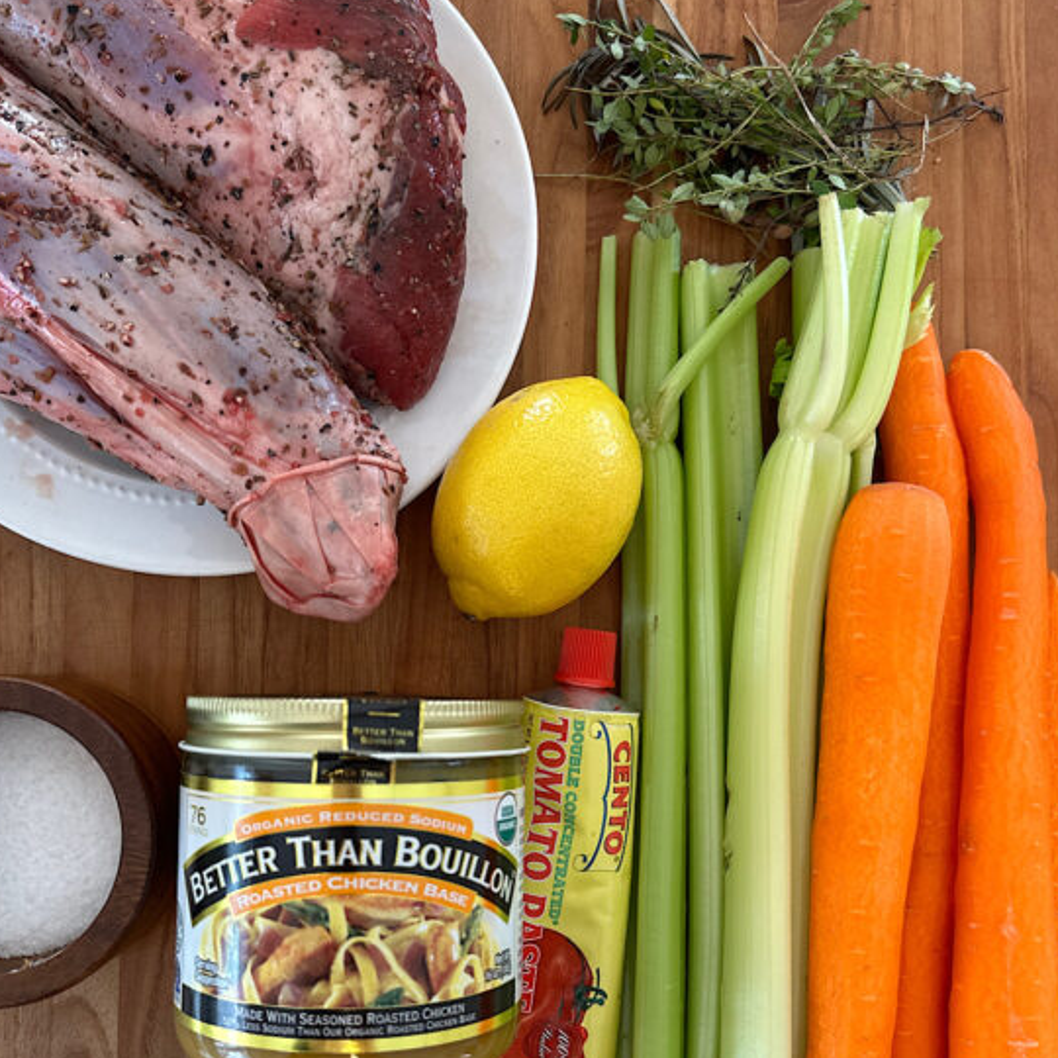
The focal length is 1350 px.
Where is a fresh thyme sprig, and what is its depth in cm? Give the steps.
Position in the image: (751, 114)
Endpoints: (547, 91), (998, 118)
Size in pixels = √((998 − 547)² + (118 − 91)²) = 452 px
Actual size ≈ 13.1 cm
Distance from the camera = focal length × actual size / size in pixels = 1350 × 13.1 / 452 = 39.1 cm
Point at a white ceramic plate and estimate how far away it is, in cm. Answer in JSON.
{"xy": [173, 520], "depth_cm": 37.0}
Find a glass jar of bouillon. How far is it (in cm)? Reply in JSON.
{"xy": [347, 894], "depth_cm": 31.7}
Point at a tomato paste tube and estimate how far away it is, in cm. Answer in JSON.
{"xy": [565, 964], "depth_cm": 37.8}
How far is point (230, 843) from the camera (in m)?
0.323
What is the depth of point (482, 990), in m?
0.329
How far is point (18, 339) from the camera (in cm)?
33.5
